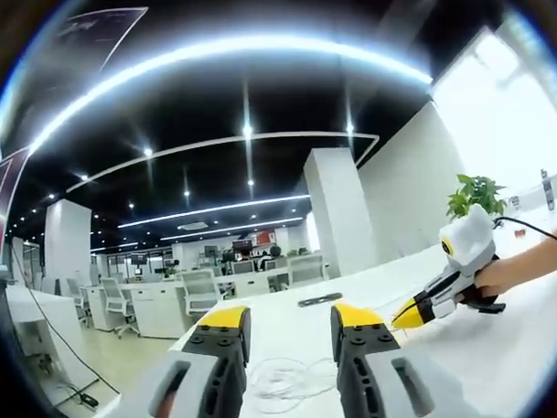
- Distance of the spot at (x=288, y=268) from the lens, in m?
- 2.02 m.
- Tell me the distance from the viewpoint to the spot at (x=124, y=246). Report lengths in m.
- 4.59 m.
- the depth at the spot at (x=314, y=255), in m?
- 2.05 m.
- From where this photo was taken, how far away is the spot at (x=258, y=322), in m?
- 0.44 m.
